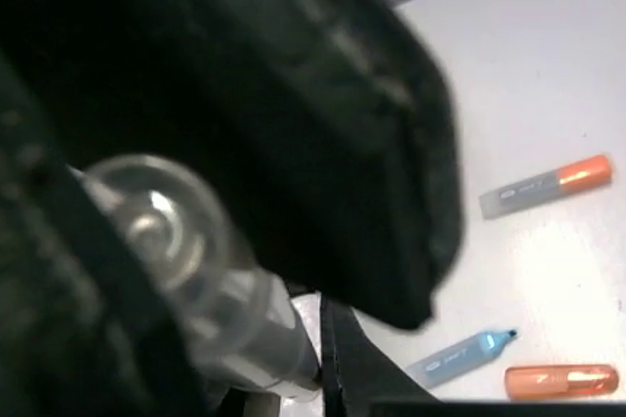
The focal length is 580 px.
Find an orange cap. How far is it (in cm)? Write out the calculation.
Position in the image: (550, 379)
Edges: (505, 382), (617, 382)
Size in pixels = 617 - 505 = 112 px
Actual size: about 8.4 cm
Distance = focal length * actual size / size in pixels = 580 * 8.4 / 112 = 43.5 cm
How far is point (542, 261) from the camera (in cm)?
50.9
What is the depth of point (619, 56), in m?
0.563
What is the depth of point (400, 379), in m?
0.087
